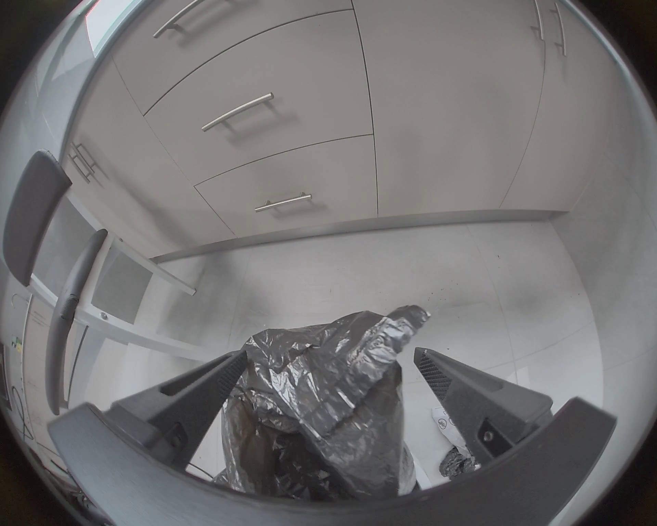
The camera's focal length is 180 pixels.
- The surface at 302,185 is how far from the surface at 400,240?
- The straight-line distance between the surface at 400,240 and the surface at 302,185 is 0.346 m.
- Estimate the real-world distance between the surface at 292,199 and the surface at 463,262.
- The surface at 463,262 lies at a distance from the surface at 292,199 of about 0.513 m.
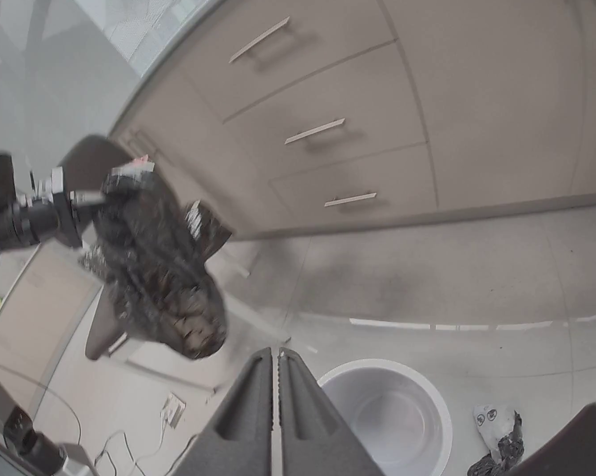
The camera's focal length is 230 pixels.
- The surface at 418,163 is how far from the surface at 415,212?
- The straight-line distance between the surface at 415,212 and the surface at 418,163 is 0.168 m.
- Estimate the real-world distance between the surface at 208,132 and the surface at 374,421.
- The surface at 374,421 lies at a distance from the surface at 208,132 of about 0.848 m.
